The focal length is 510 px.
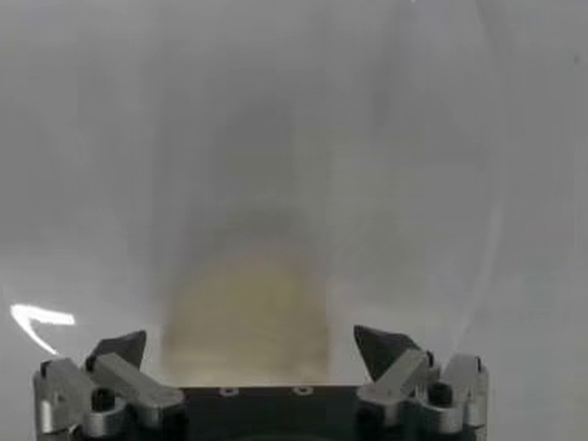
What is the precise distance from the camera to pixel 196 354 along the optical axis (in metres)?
0.244

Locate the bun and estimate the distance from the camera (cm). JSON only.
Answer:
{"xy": [250, 315], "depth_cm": 24.9}

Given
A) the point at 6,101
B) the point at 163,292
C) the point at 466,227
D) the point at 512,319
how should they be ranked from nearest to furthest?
the point at 6,101
the point at 163,292
the point at 466,227
the point at 512,319

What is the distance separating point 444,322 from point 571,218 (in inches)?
3.97

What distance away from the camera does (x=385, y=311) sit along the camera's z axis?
262 mm

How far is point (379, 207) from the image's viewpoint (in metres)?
0.257

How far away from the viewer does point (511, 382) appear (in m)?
0.304

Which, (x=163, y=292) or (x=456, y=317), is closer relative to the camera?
(x=163, y=292)

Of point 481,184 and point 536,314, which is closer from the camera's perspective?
point 481,184

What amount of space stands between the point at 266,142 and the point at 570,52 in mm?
172

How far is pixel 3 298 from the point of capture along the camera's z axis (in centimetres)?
21.5

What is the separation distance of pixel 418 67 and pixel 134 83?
0.131 metres

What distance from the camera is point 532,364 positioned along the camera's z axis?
30.7 centimetres

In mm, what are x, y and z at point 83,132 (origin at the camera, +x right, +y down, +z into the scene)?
(-94, -39, 218)

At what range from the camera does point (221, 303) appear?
0.803ft

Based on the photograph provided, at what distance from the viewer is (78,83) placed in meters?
0.214

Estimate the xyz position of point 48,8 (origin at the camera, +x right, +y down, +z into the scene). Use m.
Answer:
(-0.104, -0.090, 0.206)

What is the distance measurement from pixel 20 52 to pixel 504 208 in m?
0.251
